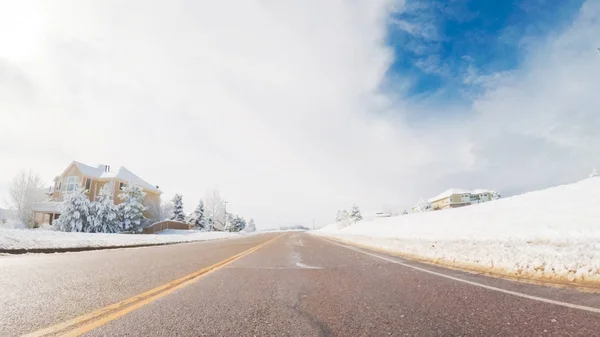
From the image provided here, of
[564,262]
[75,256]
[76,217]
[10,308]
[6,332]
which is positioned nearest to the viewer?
[6,332]

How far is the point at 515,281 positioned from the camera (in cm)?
574

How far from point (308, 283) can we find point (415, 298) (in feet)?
6.52

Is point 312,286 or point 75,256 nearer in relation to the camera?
point 312,286

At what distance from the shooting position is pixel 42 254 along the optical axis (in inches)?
447

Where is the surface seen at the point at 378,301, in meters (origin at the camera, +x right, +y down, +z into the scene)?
(1.02, 1.74, 3.99)

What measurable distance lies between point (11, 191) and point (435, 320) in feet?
180

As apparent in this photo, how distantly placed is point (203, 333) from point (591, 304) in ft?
14.7

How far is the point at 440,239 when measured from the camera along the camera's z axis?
17.0 meters

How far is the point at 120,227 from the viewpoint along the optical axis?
135 feet

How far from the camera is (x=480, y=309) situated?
11.5 ft

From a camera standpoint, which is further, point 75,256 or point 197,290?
point 75,256

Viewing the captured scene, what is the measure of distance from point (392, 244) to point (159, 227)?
47.0 metres

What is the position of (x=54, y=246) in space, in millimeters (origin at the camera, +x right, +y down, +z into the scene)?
(-11285, 3586, 14062)

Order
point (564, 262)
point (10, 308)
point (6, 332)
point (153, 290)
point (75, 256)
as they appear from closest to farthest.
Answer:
point (6, 332)
point (10, 308)
point (153, 290)
point (564, 262)
point (75, 256)

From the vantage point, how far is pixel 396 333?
8.75 feet

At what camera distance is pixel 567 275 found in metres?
5.59

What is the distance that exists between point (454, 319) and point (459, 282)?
2.90m

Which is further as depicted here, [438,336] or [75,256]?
[75,256]

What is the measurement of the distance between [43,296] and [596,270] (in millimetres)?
8505

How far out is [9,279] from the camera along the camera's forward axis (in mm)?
5109

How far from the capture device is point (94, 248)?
1605 centimetres

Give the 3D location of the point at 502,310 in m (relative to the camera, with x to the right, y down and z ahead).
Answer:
(2.29, 1.60, 3.46)
